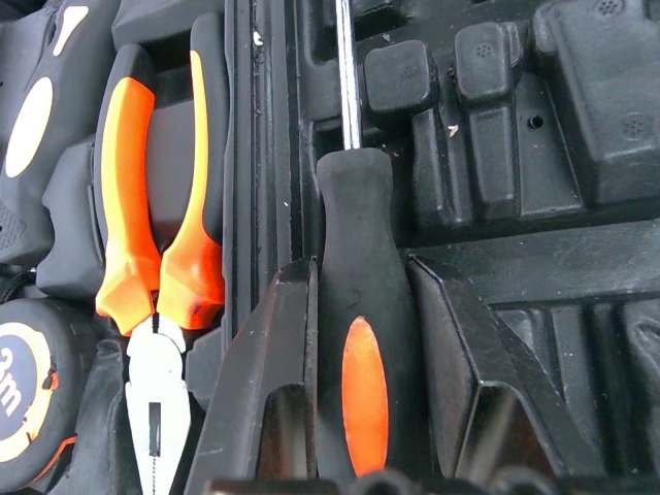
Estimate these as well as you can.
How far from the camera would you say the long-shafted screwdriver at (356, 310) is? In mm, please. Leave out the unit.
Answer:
78
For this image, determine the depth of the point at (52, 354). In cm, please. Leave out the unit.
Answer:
12.5
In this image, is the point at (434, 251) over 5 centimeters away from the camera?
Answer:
Yes.
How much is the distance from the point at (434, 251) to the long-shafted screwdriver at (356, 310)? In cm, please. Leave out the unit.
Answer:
3.8
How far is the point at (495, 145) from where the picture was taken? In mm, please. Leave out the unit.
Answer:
94
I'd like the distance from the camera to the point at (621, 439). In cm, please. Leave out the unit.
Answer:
7.9
